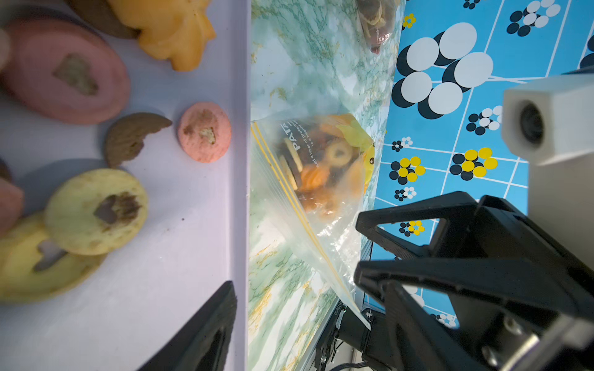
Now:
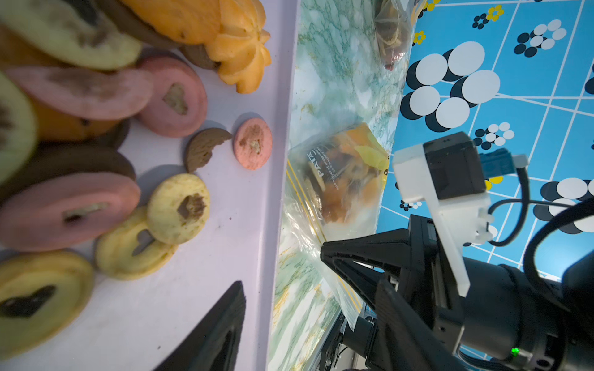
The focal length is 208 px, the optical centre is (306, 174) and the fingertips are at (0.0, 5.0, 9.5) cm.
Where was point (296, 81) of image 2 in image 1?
[260, 61]
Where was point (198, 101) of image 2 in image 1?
[114, 78]
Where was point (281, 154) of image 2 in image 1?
[242, 143]
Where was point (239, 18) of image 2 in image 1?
out of view
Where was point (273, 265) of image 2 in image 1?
[244, 269]
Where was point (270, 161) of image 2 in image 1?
[230, 152]
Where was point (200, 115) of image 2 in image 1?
[120, 96]
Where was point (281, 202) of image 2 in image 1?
[247, 198]
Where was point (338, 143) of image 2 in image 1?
[317, 121]
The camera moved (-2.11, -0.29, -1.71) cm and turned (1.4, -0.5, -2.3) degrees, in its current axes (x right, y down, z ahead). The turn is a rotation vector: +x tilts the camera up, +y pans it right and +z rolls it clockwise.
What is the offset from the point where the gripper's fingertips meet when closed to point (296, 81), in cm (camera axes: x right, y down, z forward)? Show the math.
Same point in image 1: (260, 61)
Lens distortion: small
Without the rotation = (260, 61) rotated by (-1.4, 0.5, 2.3) degrees = (267, 66)
Shift in x = 267 - 296 = -29 px
Pixels from centre = 267 - 306 = -39 px
Depth = (focal length * move right - pixels from centre * move ahead) / shift = (208 * (-2.11) - (-39) * (-1.71)) / (-29) = (-438.88 - 66.69) / (-29) = -505.57 / (-29) = 17.4 cm
Right of the camera: about -0.8 cm
Down from the camera: about -7.3 cm
Offset = (right, down, depth) - fingertips = (-0.8, -7.3, 17.4) - (0.0, 5.0, 9.5) = (-0.8, -12.3, 7.9) cm
Between the fingers? no
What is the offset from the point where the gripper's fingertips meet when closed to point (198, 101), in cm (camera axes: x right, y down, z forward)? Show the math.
Same point in image 1: (114, 78)
Lens distortion: small
Without the rotation = (114, 78) rotated by (-1.4, 0.5, 2.3) degrees = (123, 77)
Shift in x = 123 - 198 = -75 px
Pixels from centre = 123 - 306 = -183 px
Depth = (focal length * move right - pixels from centre * move ahead) / shift = (208 * (-2.11) - (-183) * (-1.71)) / (-75) = (-438.88 - 312.93) / (-75) = -751.81 / (-75) = 10.0 cm
Right of the camera: about -5.2 cm
Down from the camera: about -3.3 cm
Offset = (right, down, depth) - fingertips = (-5.2, -3.3, 10.0) - (0.0, 5.0, 9.5) = (-5.2, -8.3, 0.5) cm
Between the fingers? no
